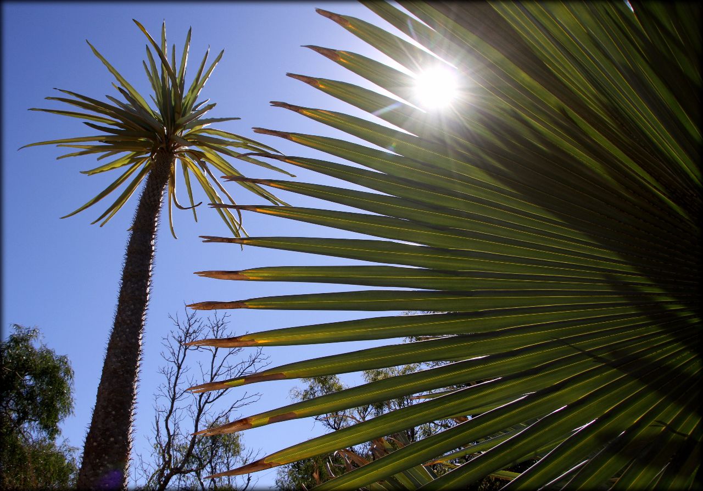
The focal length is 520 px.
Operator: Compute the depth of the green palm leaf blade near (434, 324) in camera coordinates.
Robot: Approximately 799 mm.
